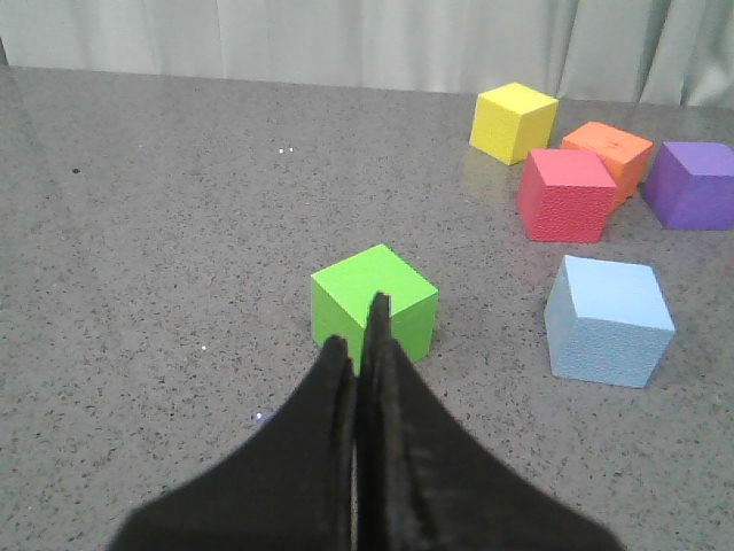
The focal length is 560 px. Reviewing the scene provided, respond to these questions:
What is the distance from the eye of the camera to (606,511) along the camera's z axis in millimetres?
315

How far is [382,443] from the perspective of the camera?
0.278 ft

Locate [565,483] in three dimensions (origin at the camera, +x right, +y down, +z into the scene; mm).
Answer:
(114, 134, 326)

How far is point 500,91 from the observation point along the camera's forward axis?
608mm

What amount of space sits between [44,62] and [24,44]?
30 millimetres

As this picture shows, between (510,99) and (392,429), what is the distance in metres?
0.56

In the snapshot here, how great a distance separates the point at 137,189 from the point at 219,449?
0.30 metres

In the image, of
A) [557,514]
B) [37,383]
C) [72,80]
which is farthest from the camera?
[72,80]

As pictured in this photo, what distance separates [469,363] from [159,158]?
385 millimetres

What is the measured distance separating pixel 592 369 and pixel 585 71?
1.562ft

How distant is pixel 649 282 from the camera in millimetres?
376

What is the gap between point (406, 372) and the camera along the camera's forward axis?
0.10 meters

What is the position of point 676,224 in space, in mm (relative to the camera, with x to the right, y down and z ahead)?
(283, -24, 520)

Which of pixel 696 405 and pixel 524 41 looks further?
pixel 524 41

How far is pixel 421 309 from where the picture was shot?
14.05 inches

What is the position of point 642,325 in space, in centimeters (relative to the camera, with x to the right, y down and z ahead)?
(16.8, 4.6, 34.6)

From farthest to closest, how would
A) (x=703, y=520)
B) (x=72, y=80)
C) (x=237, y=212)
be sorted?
1. (x=72, y=80)
2. (x=237, y=212)
3. (x=703, y=520)

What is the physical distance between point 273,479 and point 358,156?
21.70 inches

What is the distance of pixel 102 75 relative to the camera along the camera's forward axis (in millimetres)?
740

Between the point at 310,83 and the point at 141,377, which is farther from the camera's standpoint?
the point at 310,83

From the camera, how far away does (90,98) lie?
685mm

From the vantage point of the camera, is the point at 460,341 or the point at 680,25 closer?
the point at 460,341

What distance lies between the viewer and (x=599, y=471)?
0.33m
